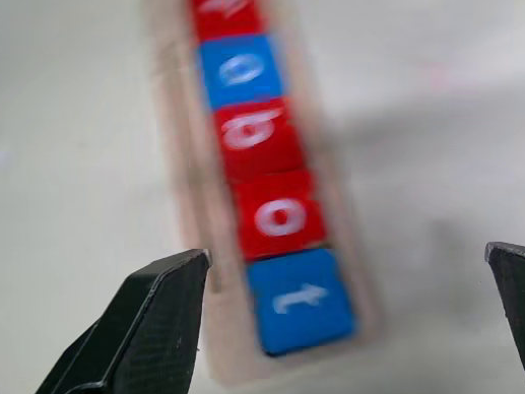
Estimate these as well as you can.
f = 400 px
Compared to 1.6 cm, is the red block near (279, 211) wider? Yes.
